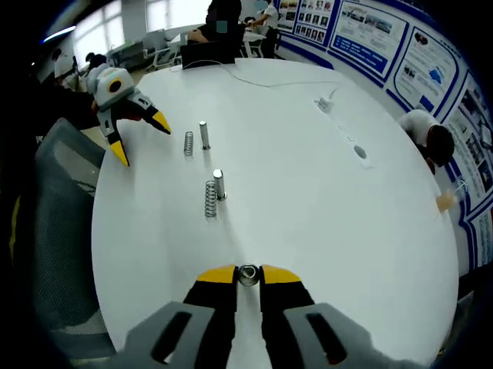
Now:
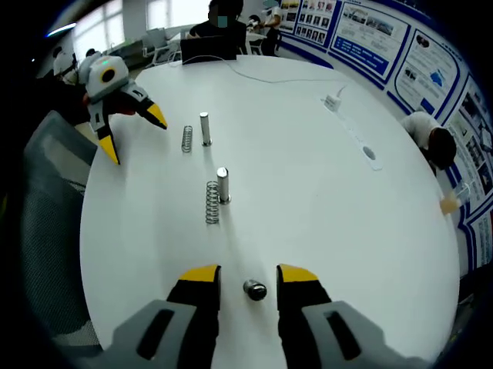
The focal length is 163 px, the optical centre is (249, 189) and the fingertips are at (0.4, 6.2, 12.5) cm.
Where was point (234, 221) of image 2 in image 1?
[230, 215]
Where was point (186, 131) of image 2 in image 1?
[188, 136]
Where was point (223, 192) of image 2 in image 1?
[220, 190]
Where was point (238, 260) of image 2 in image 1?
[236, 252]
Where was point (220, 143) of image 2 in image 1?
[218, 146]
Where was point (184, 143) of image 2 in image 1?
[186, 147]
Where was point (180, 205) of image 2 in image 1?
[183, 202]
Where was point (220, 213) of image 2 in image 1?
[217, 208]
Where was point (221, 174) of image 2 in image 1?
[217, 175]
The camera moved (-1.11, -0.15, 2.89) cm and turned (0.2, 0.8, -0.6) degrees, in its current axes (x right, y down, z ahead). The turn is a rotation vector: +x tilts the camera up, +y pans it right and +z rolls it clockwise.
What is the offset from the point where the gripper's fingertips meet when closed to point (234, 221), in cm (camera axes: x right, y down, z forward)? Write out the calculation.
Same point in image 1: (230, 215)
Lens distortion: small
Corrected for the turn = (230, 215) rotated by (-0.2, -0.8, 0.6) degrees = (227, 215)
Disparity in x = 227 - 234 = -7 px, too small to triangulate
Estimated depth: about 19.2 cm
Right of the camera = (x - centre x) * depth / focal length = (234 - 249) * 19.2 / 163 = -1.8 cm
Down from the camera = (y - centre y) * depth / focal length = (221 - 189) * 19.2 / 163 = 3.8 cm
From the fingertips = (right, down, depth) - fingertips = (-1.8, 3.8, 19.2) - (0.4, 6.2, 12.5) = (-2.2, -2.4, 6.7) cm
Would closing now pinch that exact spot? no
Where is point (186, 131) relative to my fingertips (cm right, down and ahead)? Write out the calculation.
Same point in image 1: (188, 136)
Lens distortion: small
Corrected for the turn = (188, 136) rotated by (-0.2, -0.8, 0.6) degrees = (186, 136)
Disparity in y = 136 - 131 = 5 px, too small to triangulate
Estimated depth: about 24.6 cm
Right of the camera: about -10.4 cm
Down from the camera: about -9.7 cm
From the fingertips = (right, down, depth) - fingertips = (-10.4, -9.7, 24.6) - (0.4, 6.2, 12.5) = (-10.8, -15.9, 12.1) cm
Would closing now pinch that exact spot? no
